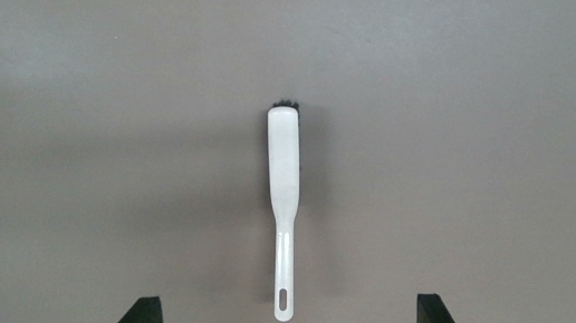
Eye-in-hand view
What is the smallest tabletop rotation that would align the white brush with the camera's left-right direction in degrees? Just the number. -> 90
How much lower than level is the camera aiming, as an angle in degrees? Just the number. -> 76
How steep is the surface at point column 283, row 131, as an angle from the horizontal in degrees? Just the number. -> 4
